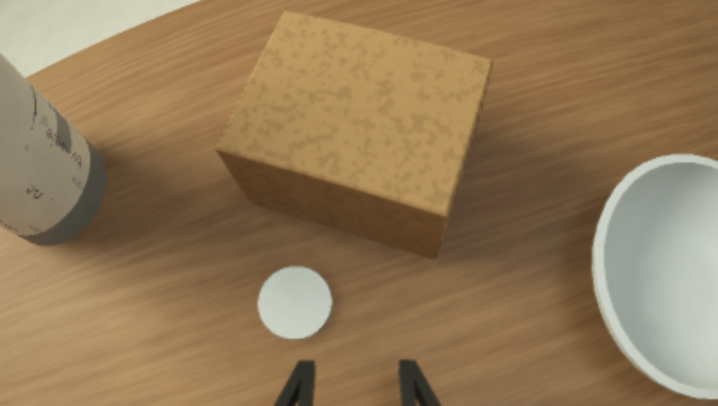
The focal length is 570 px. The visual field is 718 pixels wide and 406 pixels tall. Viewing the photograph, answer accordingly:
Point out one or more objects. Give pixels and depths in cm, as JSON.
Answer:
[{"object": "box", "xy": [357, 130], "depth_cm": 16.3}, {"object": "bowl", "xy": [696, 277], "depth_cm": 18.2}, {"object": "coin", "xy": [294, 303], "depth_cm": 19.0}]

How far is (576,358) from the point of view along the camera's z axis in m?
0.18

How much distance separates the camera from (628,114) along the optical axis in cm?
21.2

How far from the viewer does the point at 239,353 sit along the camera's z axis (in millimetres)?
186

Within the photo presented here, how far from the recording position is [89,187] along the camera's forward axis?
201 mm

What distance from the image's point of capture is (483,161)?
20.7 centimetres

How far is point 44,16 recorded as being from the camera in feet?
4.04

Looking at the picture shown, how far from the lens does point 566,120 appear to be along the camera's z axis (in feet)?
0.70

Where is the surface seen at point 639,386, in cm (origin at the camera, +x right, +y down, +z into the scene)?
(9.9, 6.1, 17.3)

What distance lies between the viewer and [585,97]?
0.22 metres

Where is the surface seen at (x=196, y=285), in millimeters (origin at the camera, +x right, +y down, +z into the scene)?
(-59, 29, 196)

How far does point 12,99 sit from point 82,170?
1.90 inches
